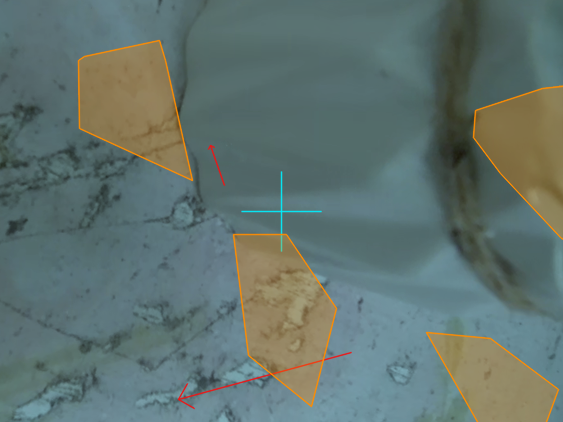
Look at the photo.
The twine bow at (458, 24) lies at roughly 9.2 centimetres from the camera.
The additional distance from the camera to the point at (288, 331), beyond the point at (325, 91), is 6.8 centimetres.
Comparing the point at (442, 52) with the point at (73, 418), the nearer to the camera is the point at (442, 52).
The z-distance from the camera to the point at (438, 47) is 9.4 centimetres.
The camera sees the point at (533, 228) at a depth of 9.2 centimetres.
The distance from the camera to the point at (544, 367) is 28.4 centimetres.
